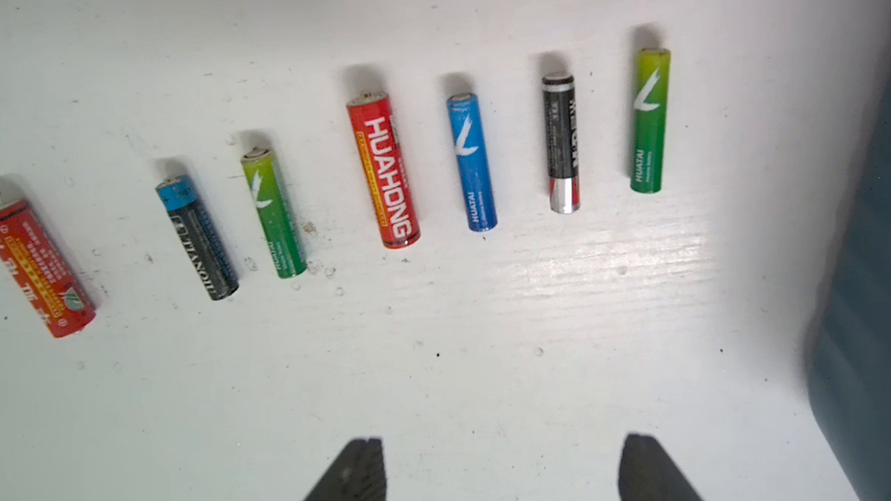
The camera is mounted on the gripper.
Compared with the jaws, the red battery at [29, 255] is off to the left.
To touch the blue-printed battery at [465, 120], the robot must shift its gripper 0.013 m to the left, 0.032 m up and 0.085 m forward.
In the pointing direction, the distance still to close between the jaws and the red battery at [29, 255] is 0.081 m.
